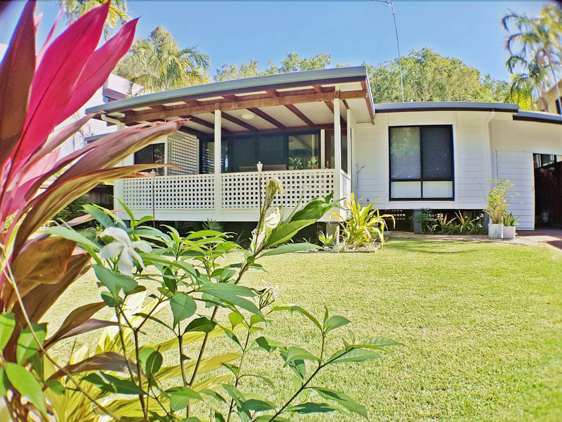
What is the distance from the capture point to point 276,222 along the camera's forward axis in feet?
1.51

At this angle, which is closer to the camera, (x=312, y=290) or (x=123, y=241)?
(x=123, y=241)

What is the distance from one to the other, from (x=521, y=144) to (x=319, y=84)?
10.8 ft

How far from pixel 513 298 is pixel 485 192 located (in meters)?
5.13

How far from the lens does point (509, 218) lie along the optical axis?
4500 mm

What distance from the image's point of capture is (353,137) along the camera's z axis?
676 cm

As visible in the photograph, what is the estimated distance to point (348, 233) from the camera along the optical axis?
4.35m

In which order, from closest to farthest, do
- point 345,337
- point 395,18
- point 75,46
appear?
1. point 75,46
2. point 395,18
3. point 345,337

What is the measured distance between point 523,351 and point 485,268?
1.86 metres

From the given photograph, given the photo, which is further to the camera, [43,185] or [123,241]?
[43,185]

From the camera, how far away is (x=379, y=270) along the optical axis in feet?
9.62

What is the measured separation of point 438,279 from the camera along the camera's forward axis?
2.65 meters

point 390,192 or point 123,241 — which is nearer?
point 123,241

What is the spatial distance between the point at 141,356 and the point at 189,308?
0.16m

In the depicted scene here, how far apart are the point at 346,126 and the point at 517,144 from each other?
3.08 metres

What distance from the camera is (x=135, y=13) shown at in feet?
2.21

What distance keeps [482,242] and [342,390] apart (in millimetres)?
3847

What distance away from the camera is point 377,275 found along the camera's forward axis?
2793 millimetres

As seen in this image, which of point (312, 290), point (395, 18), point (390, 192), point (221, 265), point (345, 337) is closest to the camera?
point (395, 18)

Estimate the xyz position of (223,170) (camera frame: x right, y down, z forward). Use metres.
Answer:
(-1.41, -1.00, 8.02)

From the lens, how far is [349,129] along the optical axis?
6262 millimetres

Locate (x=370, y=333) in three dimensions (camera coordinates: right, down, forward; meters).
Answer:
(0.46, 0.63, 1.68)

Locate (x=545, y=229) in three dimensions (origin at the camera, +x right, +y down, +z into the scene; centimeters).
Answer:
(49, 3, 61)
